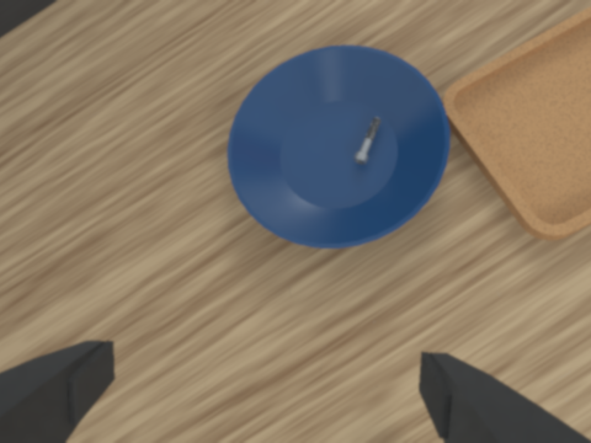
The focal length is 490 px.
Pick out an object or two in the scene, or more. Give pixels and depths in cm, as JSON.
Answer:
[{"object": "bolt", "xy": [367, 142], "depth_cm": 32.2}, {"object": "tray", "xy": [578, 119], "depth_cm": 30.6}, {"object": "plate", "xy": [321, 139], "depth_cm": 33.8}]

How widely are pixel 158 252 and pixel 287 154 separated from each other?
0.371ft

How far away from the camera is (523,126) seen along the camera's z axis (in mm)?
312

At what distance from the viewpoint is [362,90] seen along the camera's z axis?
0.338m

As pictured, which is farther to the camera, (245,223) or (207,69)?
(207,69)

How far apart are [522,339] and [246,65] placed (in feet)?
0.877

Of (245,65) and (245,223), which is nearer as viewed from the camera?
(245,223)

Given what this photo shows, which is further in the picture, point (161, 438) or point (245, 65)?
point (245, 65)

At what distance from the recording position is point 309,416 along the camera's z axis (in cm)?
29.0

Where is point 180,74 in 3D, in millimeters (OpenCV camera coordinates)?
(-90, -115, 384)

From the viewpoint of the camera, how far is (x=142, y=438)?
1.005 ft

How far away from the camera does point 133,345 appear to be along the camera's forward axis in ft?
1.069

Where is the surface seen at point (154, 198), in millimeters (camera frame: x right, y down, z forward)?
(-102, -17, 356)

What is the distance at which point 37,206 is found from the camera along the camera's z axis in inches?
14.76

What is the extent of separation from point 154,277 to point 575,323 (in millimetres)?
263

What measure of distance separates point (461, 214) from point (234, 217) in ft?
0.490

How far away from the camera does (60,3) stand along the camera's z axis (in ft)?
1.426

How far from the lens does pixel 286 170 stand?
0.336 metres
